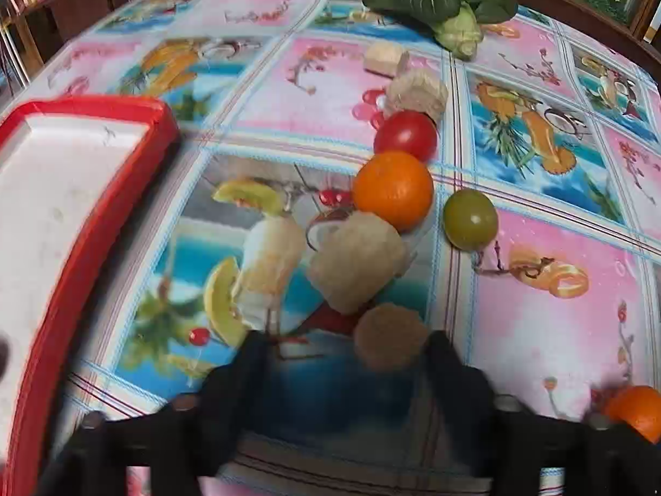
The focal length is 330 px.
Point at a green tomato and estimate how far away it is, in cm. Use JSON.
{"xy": [470, 219], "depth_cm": 13.0}
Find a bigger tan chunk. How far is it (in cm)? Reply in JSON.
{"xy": [357, 262], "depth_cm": 11.5}
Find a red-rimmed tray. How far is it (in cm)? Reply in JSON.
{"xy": [78, 257], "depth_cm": 10.1}
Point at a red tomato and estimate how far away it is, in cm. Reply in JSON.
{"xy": [406, 135], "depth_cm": 14.4}
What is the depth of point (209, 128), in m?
0.177
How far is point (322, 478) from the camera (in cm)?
9.9
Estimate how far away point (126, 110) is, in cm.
15.2
